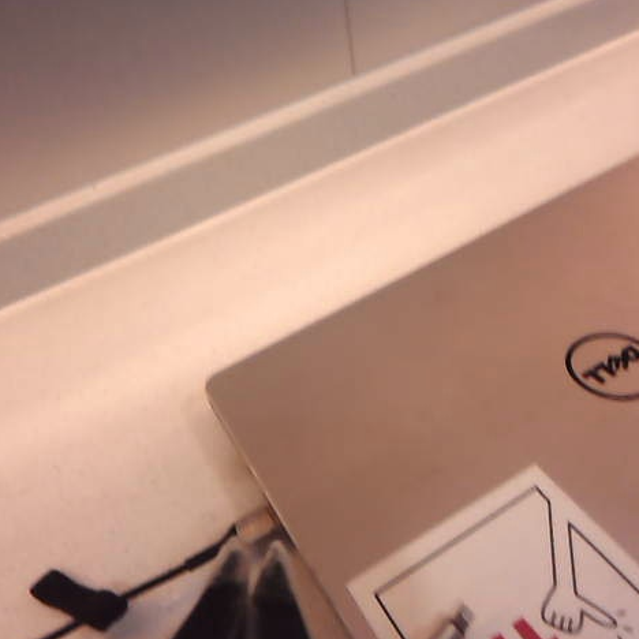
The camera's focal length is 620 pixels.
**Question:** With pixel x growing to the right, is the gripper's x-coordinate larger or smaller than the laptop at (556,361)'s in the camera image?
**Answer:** Smaller

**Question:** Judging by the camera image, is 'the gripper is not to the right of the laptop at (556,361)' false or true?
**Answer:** True

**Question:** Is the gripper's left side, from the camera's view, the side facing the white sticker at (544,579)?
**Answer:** No

